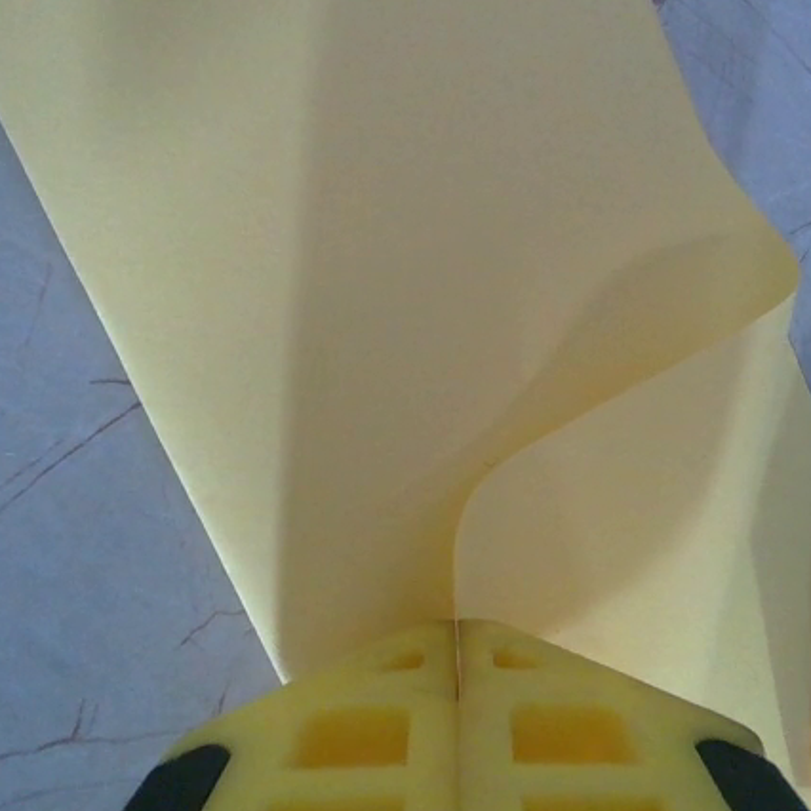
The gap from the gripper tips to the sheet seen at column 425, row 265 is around two inches.
